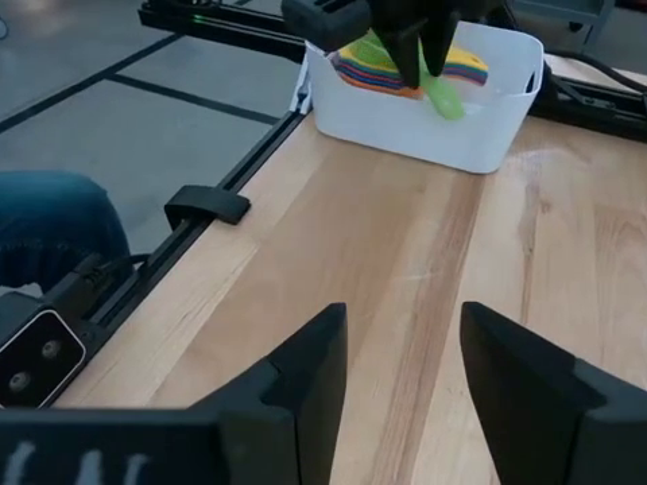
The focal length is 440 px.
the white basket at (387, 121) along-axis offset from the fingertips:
0.285 m.
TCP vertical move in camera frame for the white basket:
Up.
